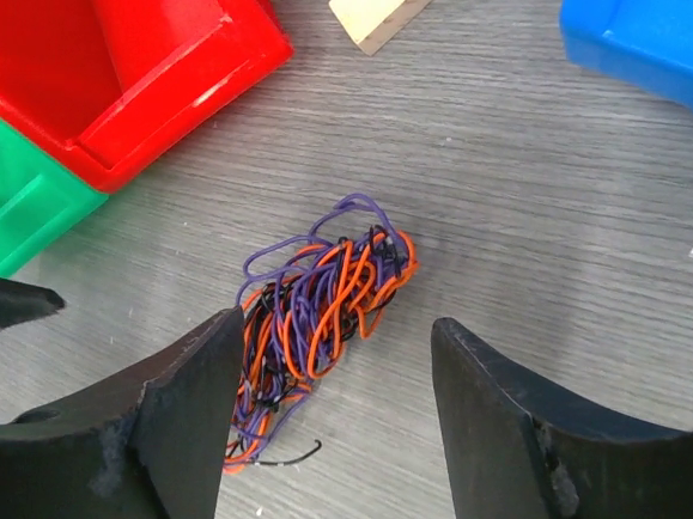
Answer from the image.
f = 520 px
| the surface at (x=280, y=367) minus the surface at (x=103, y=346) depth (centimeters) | -9.2 |
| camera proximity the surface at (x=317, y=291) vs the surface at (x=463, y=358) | surface at (x=463, y=358) |
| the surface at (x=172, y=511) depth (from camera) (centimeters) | 8.8 |
